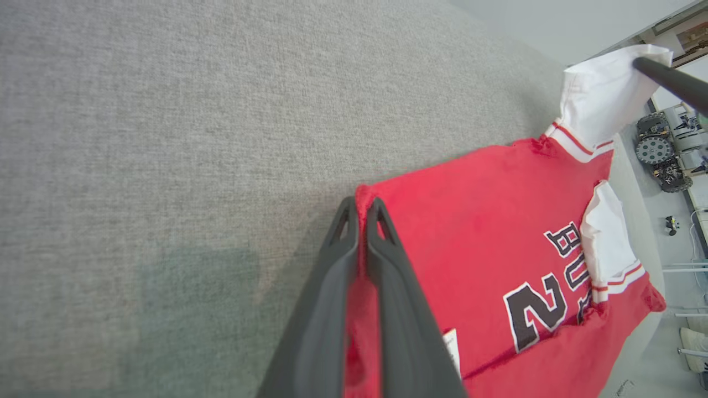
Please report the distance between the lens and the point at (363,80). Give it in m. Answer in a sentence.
The depth is 0.178 m.
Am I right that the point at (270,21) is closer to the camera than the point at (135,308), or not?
no
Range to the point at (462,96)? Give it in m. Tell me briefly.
Depth: 0.232 m.
